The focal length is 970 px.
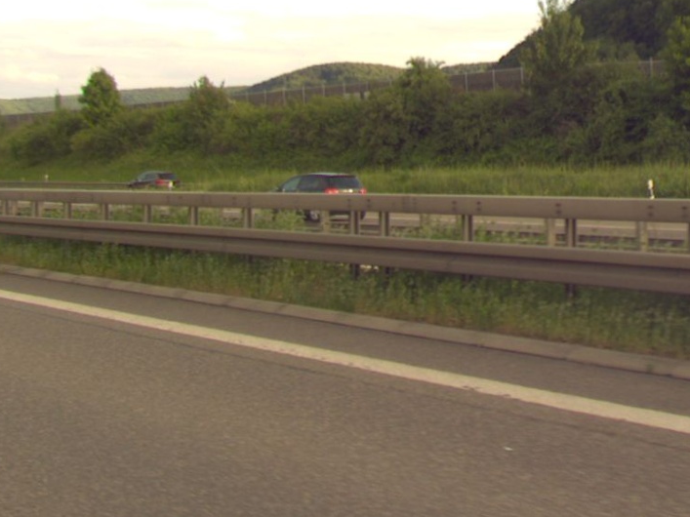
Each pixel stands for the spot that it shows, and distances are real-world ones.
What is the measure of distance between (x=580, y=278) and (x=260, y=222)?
585 cm

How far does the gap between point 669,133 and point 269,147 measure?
113 feet

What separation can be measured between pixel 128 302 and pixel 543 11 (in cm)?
4957

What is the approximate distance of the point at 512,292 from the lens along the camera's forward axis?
365 inches

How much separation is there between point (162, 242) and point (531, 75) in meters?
46.5

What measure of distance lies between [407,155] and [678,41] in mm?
20260

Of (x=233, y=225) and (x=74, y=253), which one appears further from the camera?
(x=74, y=253)

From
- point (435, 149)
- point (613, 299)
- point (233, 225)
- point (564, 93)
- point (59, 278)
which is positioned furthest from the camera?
point (435, 149)

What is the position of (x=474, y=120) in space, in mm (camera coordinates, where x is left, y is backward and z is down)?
(-7949, -59425, -8243)

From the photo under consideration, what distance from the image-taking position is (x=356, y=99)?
7830 centimetres

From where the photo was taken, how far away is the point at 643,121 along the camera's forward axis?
51.0 meters

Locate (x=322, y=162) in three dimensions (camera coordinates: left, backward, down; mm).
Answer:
(1427, -69761, -6590)

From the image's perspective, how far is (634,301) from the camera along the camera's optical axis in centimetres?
803

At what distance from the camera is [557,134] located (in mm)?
54059

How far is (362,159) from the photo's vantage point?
6660 centimetres

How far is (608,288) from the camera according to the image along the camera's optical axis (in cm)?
839

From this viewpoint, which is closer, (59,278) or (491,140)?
(59,278)

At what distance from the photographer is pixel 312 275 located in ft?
41.1

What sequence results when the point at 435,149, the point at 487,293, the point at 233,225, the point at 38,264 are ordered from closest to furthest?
the point at 487,293, the point at 233,225, the point at 38,264, the point at 435,149

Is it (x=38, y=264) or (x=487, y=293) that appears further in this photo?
(x=38, y=264)

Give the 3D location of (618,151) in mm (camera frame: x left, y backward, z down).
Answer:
(-14814, -51214, -5560)

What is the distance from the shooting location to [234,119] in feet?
265

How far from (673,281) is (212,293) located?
638cm
